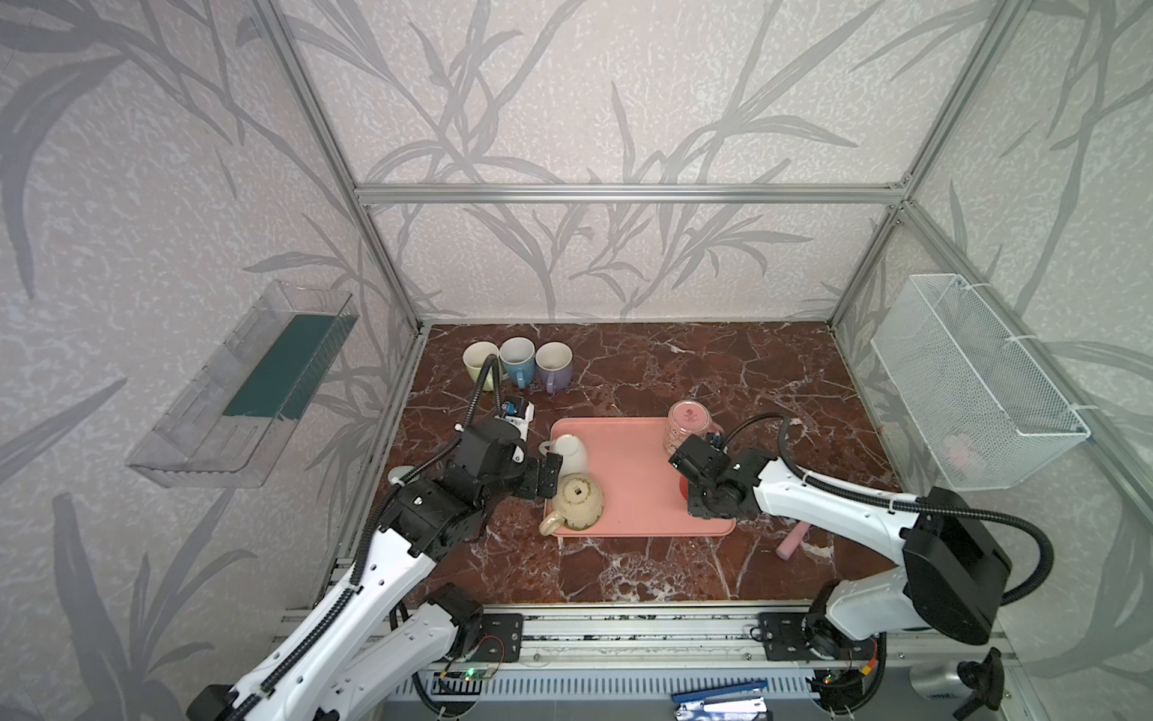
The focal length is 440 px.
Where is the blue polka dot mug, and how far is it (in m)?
(517, 353), 1.077 m
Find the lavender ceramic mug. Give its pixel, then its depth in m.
(555, 360), 1.085 m
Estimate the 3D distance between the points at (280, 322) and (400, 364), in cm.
43.4
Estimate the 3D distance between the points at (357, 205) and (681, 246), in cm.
74.8
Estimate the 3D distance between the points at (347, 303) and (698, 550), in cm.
78.3
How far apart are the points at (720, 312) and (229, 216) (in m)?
1.085
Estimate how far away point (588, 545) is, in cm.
86.1
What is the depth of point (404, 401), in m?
1.094
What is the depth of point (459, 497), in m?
0.533
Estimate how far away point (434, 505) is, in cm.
49.0
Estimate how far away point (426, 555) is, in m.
0.468
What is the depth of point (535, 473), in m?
0.642
